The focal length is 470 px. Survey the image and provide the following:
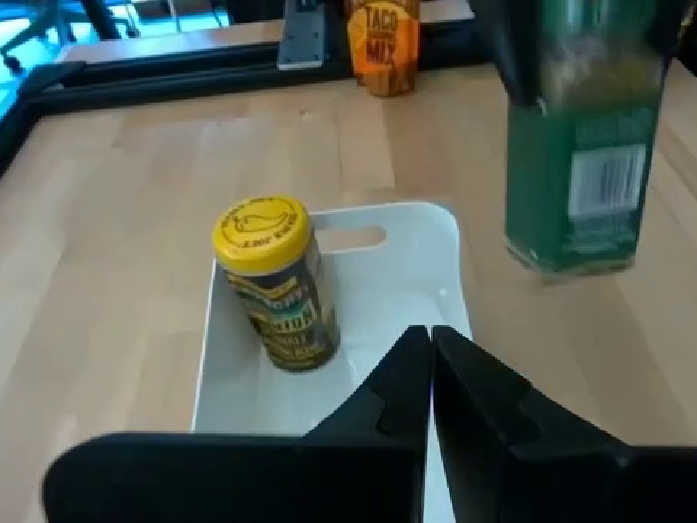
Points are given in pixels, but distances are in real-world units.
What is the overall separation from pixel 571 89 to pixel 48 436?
339 mm

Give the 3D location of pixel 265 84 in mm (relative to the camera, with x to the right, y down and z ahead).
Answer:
(-92, -196, 529)

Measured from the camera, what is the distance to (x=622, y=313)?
303 mm

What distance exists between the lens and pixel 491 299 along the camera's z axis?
0.321m

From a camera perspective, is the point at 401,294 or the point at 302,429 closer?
the point at 302,429

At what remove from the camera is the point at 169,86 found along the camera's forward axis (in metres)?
0.530

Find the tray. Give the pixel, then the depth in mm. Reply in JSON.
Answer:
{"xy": [397, 297], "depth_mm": 327}

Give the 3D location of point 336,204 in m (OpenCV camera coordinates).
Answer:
(-0.010, -0.048, 0.400)

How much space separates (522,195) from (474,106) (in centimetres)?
31.5

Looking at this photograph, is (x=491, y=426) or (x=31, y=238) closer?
(x=491, y=426)

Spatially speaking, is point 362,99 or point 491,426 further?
point 362,99

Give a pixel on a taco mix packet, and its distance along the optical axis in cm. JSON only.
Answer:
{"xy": [385, 26], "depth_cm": 44.8}

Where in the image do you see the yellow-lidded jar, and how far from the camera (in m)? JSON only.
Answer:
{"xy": [275, 284], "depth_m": 0.230}

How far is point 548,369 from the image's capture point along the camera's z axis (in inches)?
11.18

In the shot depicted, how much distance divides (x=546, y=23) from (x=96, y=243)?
377mm

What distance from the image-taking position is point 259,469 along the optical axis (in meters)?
0.035

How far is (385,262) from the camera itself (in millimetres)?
306

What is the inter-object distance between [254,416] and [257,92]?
1.244 ft

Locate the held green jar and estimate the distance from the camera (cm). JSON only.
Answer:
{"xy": [583, 138], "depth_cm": 16.2}

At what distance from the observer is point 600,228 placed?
0.589 ft

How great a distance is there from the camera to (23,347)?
13.46 inches
